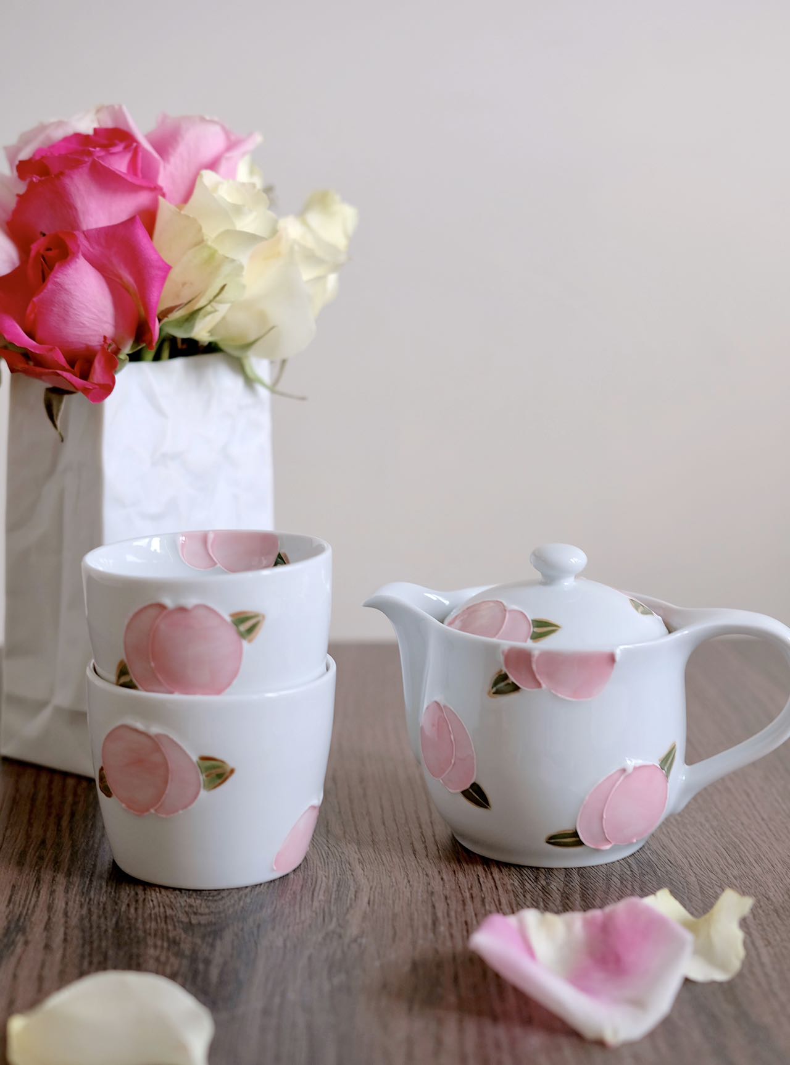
Operator: The length of the cup rim located at x=189, y=577 is what?
Robot: 81 mm.
Operator: open gripper how much for the cream white rose located at x=249, y=266?
Robot: 72 mm.
Operator: What's the as-the-crow-flies distance from the rose petal on table located at x=593, y=964 to the teapot lid located at x=558, y=609?
Robot: 120 mm.
Operator: Whats the length of the stacked white cup located at x=210, y=702
Robot: 116 mm.
Operator: To grasp the stacked white cup located at x=210, y=702, what opening width is needed?
Robot: 79 mm.
